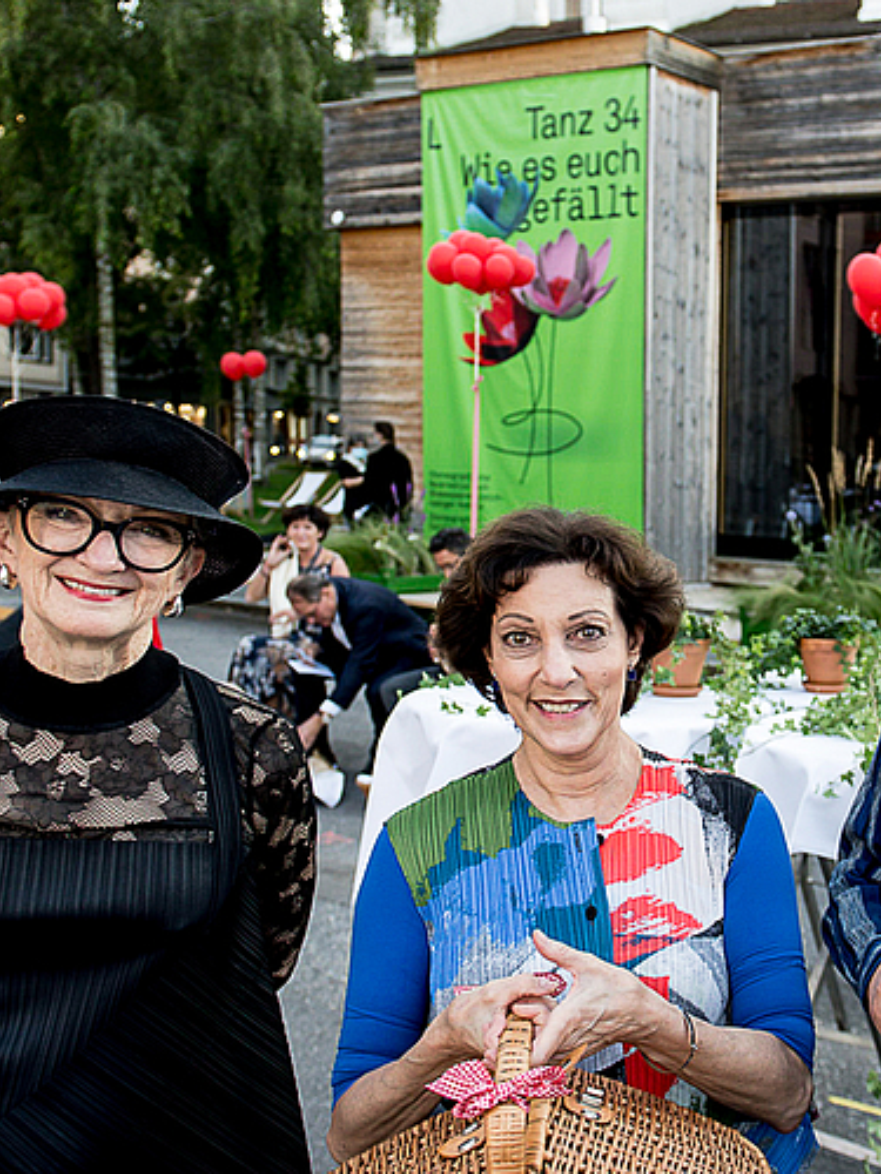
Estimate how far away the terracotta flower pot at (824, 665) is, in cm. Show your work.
Edge pixels: (799, 649), (856, 649)
True span ≈ 20.2 cm
Span in pixels = 856 − 799 = 57 px
Focal length ≈ 1350 px
Depth = focal length × true span ÷ span in pixels = 1350 × 20.2 ÷ 57 = 478.4 cm
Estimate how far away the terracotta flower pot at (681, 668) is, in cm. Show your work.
Edge pixels: (691, 641), (691, 697)
True span ≈ 18.9 cm
Span in pixels = 697 − 641 = 56 px
Depth = focal length × true span ÷ span in pixels = 1350 × 18.9 ÷ 56 = 455.6 cm
